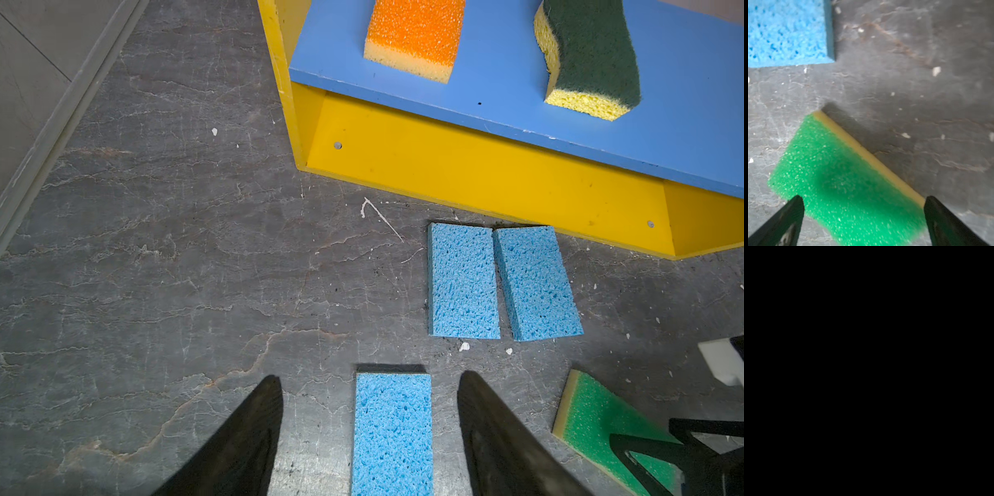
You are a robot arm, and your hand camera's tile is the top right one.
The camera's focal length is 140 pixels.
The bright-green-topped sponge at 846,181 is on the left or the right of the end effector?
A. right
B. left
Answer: B.
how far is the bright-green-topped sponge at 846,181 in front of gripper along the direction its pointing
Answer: 1.2 centimetres
